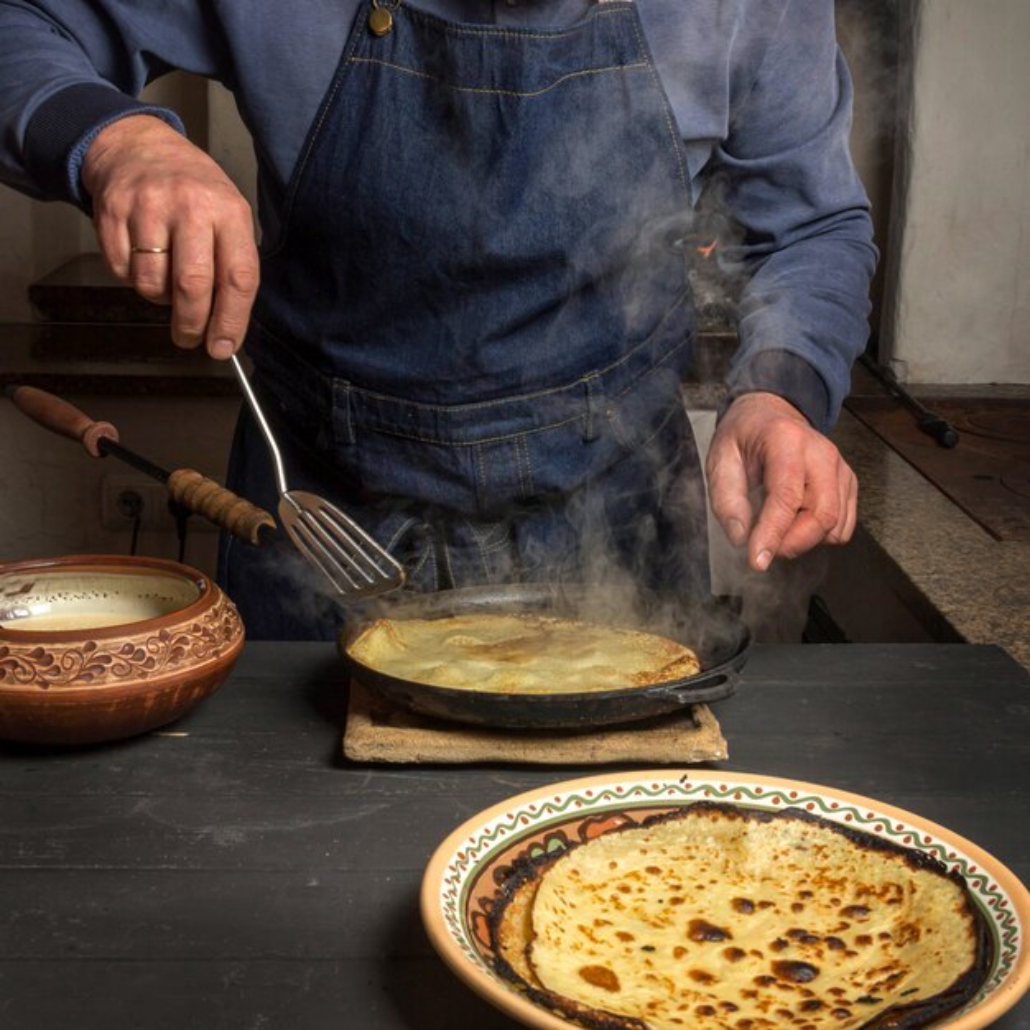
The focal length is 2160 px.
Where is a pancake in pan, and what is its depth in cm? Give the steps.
Position in the image: (519, 652)
Edges: (347, 649), (700, 665)
Span in the image = √((700 - 347)² + (665 - 649)²) = 353 px
Physical span ≈ 23.9 cm
Distance = focal length × physical span / span in the image = 2160 × 23.9 / 353 = 146.2 cm
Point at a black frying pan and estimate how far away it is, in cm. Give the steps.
Position in the image: (576, 706)
Edges: (346, 660), (747, 654)
Span in the image = √((747 - 346)² + (660 - 654)²) = 401 px
Physical span ≈ 25.9 cm
Distance = focal length × physical span / span in the image = 2160 × 25.9 / 401 = 139.5 cm
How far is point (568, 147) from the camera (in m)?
1.742
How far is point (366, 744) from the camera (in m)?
1.373
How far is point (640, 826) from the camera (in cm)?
120.5
